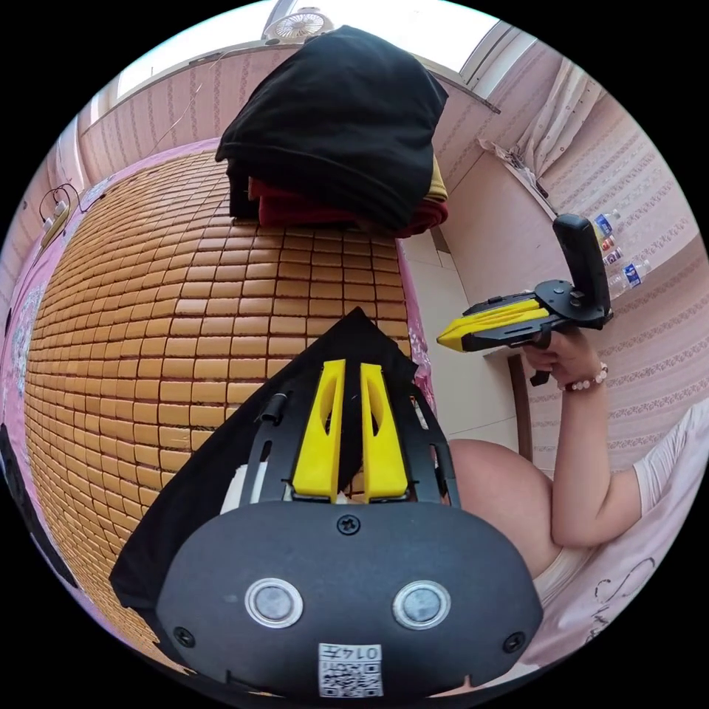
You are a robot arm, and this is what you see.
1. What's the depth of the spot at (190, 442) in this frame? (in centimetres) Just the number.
19.7
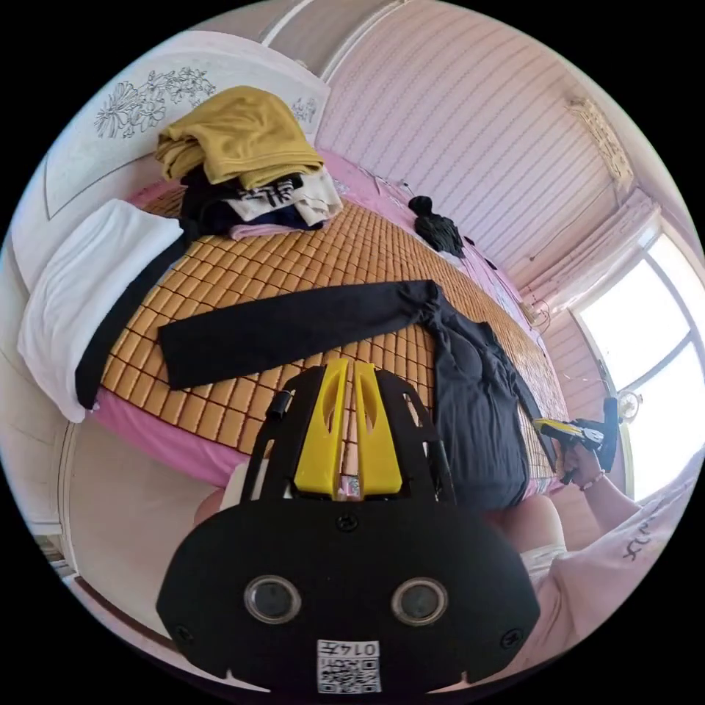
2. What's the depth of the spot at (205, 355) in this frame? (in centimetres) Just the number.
19.8
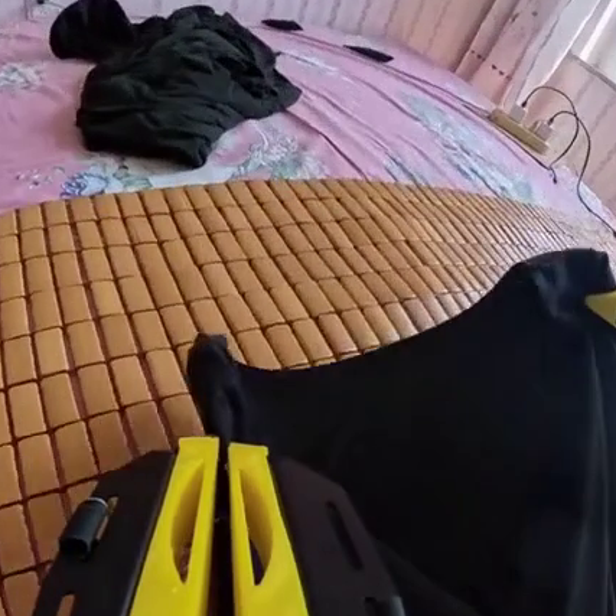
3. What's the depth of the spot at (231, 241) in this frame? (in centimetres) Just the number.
36.2
